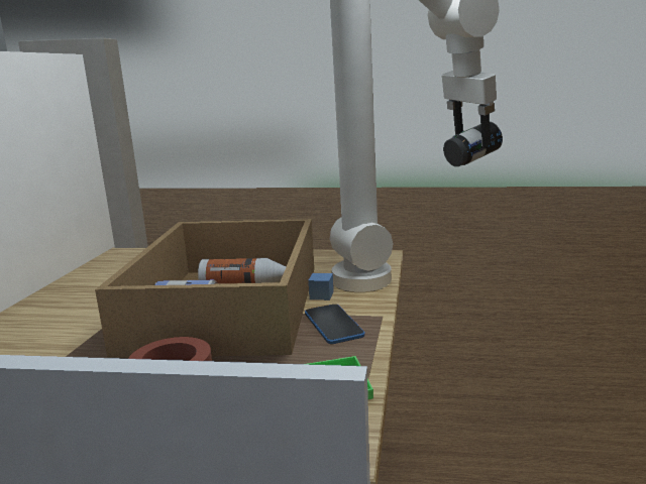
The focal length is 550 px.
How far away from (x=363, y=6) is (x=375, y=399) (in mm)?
687

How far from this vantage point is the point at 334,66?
1049 mm

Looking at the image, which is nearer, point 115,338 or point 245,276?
point 115,338

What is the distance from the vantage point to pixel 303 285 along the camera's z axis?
1.07 metres

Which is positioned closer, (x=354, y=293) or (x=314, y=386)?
(x=314, y=386)

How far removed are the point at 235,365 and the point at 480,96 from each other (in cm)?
87.0

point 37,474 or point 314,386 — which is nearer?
point 314,386

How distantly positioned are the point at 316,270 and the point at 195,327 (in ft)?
1.40

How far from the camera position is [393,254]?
4.453ft

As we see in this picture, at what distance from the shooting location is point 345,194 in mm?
1109

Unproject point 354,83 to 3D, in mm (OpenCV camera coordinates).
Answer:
(60, -297, 1033)

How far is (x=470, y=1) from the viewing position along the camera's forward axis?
1.03 meters

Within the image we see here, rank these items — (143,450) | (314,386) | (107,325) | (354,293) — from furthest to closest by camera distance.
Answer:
(354,293) → (107,325) → (143,450) → (314,386)

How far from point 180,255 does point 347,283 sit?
0.38 m

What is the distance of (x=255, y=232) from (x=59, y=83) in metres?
0.57

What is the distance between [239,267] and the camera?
3.768ft

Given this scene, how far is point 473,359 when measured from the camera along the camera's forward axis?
217.8 cm

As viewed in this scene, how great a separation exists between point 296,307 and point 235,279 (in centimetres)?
22.9

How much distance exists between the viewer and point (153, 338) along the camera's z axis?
909mm

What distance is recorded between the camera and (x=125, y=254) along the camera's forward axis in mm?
1463

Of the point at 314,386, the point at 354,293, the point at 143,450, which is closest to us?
the point at 314,386

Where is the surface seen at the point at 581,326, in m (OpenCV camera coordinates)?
(1.152, 0.376, 2.395)

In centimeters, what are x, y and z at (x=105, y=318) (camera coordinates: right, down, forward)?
(-34.3, 12.1, 90.5)
